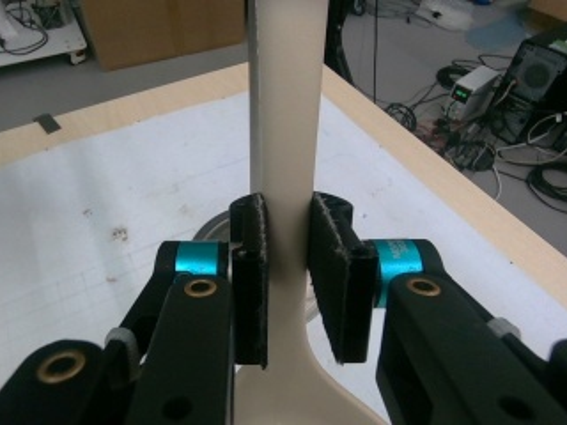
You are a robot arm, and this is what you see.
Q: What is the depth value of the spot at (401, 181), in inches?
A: About 18.4 inches
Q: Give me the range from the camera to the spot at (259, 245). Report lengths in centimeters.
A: About 8.0 centimeters
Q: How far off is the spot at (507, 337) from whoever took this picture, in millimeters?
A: About 66 millimeters
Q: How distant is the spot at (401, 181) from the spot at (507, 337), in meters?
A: About 0.419 meters
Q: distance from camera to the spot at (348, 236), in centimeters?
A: About 8.3 centimeters
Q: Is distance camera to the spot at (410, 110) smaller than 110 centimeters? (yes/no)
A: No
